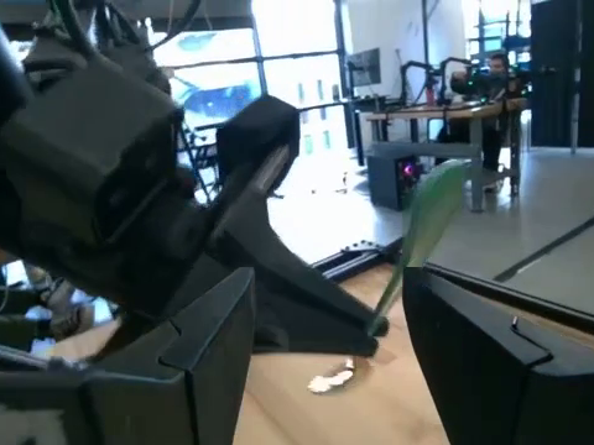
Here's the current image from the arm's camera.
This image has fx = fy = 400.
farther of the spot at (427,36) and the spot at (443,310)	spot at (427,36)
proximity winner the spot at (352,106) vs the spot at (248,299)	spot at (248,299)
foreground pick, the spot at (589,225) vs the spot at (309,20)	spot at (589,225)
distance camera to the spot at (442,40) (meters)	4.10
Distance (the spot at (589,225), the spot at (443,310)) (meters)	3.29
